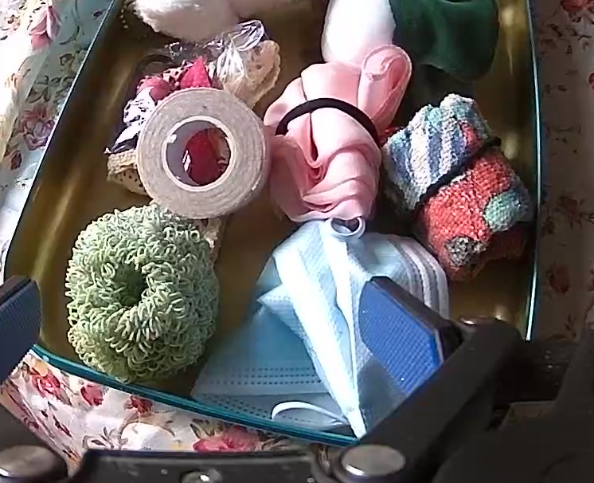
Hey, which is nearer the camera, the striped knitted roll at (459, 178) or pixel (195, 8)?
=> The striped knitted roll at (459, 178)
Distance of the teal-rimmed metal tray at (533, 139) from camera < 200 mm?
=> No
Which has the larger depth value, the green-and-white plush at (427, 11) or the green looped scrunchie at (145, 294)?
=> The green-and-white plush
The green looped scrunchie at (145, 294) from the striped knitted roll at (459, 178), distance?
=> About 116 mm
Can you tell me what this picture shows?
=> A gripper reaches over a gold-coloured tray of small items, including a face mask, a roll of tape, a looped green scrunchie and bundled cloths, on a floral cloth.
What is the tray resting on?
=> The tray is resting on a floral-patterned cloth.
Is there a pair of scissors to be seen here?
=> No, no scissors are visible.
